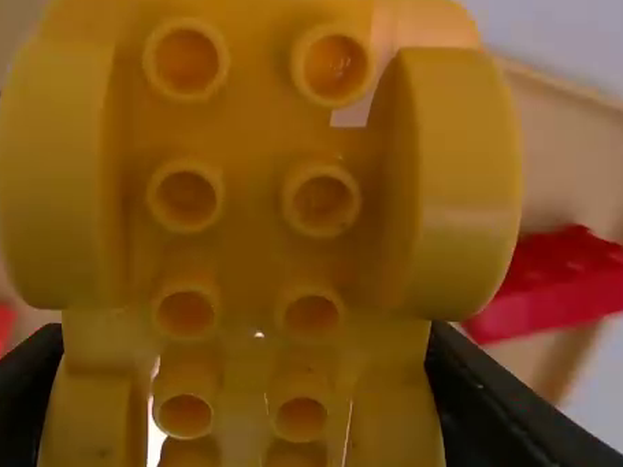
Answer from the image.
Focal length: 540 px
Input: the depth at the red studded plastic block located at (571, 278)?
Output: 18.8cm
Input: Figure out the length of the yellow wheel-arched block located at (447, 192).
Output: 3.2cm
Input: What's the distance to the wooden tray from the camera position?
Output: 20.4cm
Input: Give your best guess for how wide the yellow wheel-arched block located at (447, 192) is.
Output: 1.5cm
Input: Find the distance between the yellow wheel-arched block located at (447, 192) and the camera.
Output: 5.6cm
